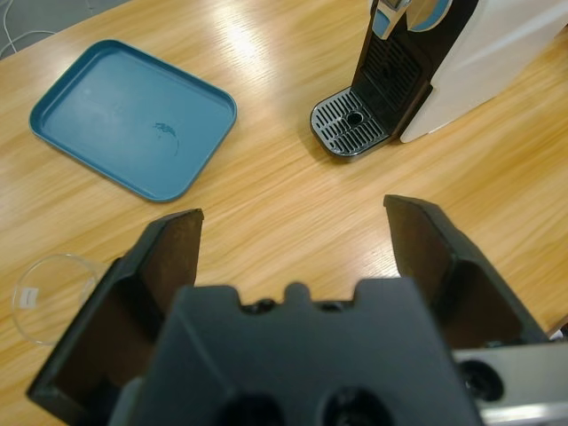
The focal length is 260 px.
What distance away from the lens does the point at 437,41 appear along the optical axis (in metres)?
0.204

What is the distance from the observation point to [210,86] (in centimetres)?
34.3

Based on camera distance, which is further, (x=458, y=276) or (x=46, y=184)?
(x=46, y=184)

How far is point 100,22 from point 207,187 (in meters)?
0.319

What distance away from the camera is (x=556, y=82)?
1.213ft

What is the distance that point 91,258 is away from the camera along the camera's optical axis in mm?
297

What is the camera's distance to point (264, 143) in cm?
33.7

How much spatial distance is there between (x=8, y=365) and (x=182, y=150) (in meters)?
0.303

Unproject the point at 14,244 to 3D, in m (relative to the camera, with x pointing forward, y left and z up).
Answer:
(0.299, 0.322, -0.017)

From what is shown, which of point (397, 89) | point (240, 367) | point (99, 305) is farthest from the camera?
point (397, 89)

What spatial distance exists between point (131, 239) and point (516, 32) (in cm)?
42.5

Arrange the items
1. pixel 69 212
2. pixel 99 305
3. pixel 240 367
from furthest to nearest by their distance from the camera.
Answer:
pixel 69 212
pixel 99 305
pixel 240 367

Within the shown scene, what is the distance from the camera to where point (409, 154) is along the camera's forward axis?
13.24 inches

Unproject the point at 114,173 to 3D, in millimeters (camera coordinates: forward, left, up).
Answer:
(322, 214, 69)

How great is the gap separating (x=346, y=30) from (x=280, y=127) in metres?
0.190

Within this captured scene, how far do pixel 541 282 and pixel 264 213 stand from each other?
33.1cm

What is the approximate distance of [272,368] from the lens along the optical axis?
1.71 inches

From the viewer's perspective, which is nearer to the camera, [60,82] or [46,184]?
[46,184]

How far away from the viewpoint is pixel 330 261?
30.2 cm

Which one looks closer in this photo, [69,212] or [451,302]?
[451,302]

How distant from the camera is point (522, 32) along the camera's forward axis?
0.220 meters

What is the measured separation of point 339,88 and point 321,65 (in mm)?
44

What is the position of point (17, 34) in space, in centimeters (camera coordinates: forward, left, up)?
(135.6, 152.0, 109.1)
